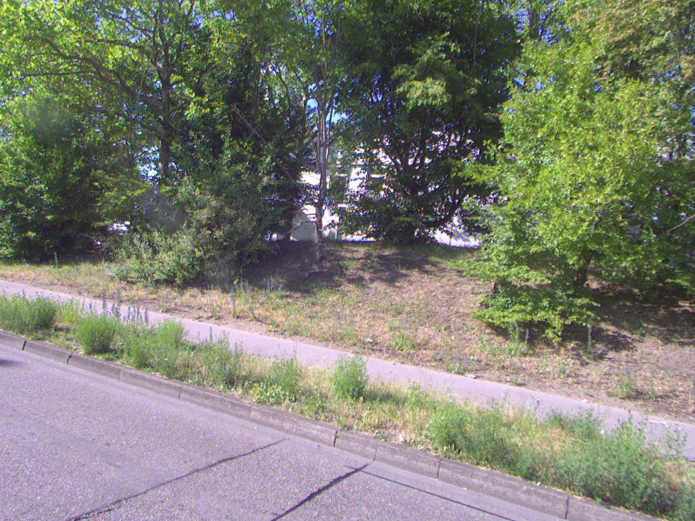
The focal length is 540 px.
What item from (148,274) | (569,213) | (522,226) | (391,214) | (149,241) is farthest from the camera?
(391,214)

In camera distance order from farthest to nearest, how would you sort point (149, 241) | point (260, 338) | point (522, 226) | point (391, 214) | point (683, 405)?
1. point (391, 214)
2. point (149, 241)
3. point (522, 226)
4. point (260, 338)
5. point (683, 405)

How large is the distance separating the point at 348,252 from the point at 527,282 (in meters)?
5.48

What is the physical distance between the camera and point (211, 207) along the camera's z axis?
13.6 m

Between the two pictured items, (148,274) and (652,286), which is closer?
(652,286)

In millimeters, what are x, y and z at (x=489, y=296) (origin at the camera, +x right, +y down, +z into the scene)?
(2802, 702, 11238)

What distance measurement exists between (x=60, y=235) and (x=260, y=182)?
21.9 feet

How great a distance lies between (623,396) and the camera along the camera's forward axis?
325 inches

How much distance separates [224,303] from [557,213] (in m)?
7.08

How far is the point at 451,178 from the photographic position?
587 inches

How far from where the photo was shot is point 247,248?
45.4 ft

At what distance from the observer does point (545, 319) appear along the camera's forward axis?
32.1 feet

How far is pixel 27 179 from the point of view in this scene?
16370 mm

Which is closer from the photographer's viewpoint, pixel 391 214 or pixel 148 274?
pixel 148 274

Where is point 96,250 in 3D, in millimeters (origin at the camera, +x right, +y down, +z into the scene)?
(-8251, -339, 17006)

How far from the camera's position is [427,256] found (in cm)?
1459

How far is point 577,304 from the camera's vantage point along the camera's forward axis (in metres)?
9.97

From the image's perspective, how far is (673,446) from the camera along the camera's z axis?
18.5 ft

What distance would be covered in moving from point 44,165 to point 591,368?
49.2ft

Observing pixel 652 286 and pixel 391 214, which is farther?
pixel 391 214

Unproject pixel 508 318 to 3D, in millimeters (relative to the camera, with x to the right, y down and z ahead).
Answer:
(2904, 1031, 10275)

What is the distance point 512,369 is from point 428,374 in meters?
1.49

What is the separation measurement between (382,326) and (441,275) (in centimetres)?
271
